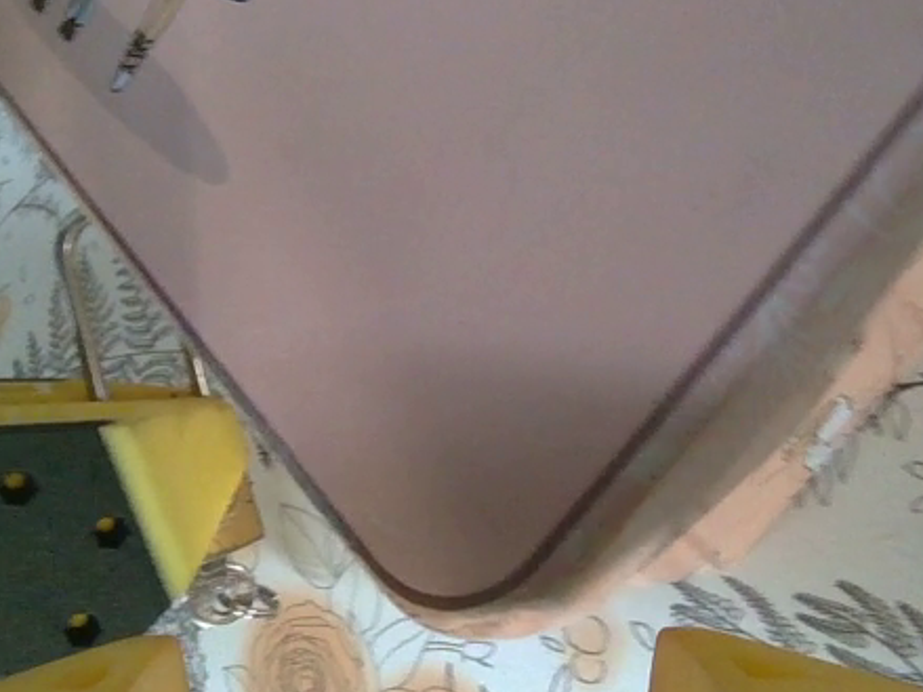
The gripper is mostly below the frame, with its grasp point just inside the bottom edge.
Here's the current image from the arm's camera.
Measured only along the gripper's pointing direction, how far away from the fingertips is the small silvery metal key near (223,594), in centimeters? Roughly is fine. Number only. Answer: 10
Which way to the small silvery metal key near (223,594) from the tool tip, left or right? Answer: left
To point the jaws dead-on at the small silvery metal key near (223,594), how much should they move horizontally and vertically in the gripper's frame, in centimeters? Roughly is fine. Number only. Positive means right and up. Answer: -5, -8
